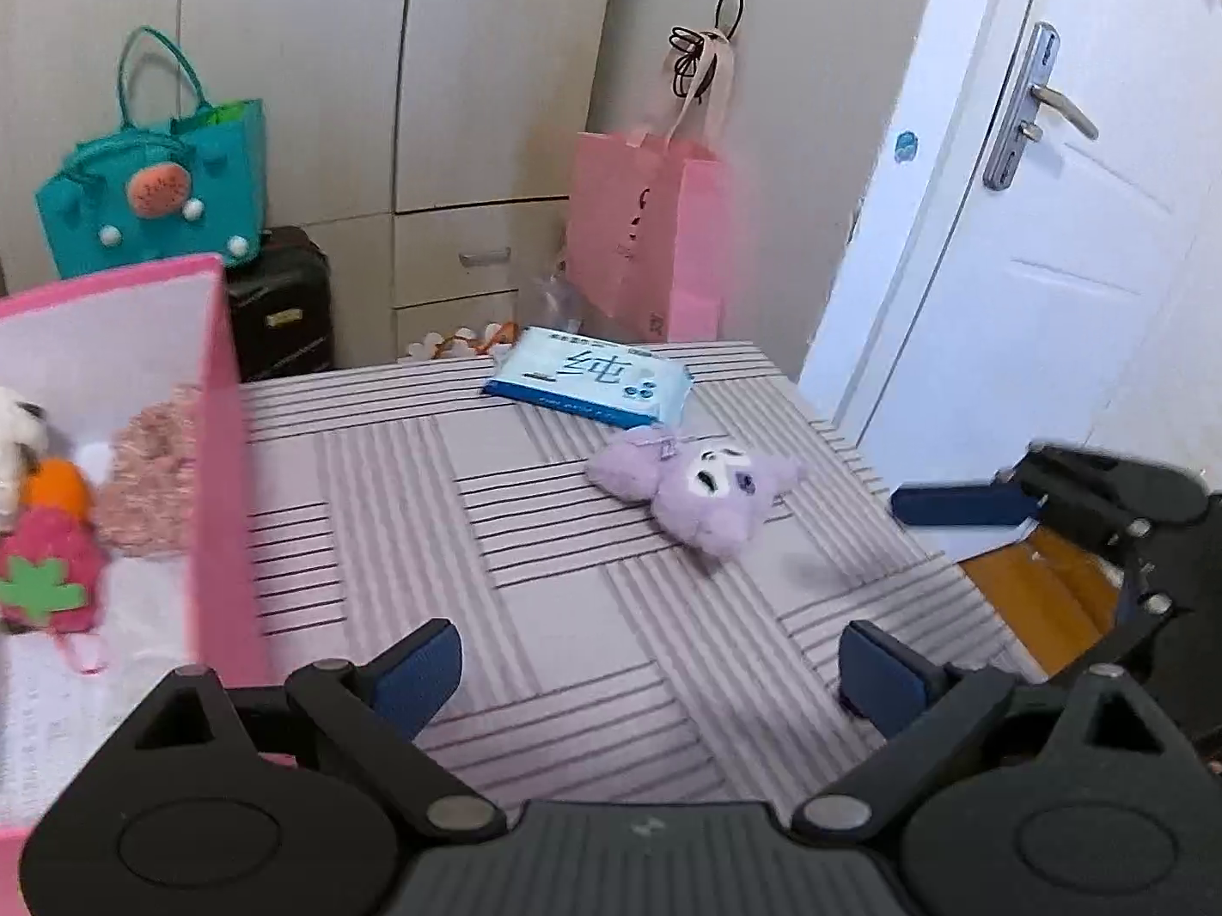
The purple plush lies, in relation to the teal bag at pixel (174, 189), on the right side of it in the image.
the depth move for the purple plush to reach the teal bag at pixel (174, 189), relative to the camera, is farther
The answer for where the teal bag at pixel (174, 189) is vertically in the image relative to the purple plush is up.
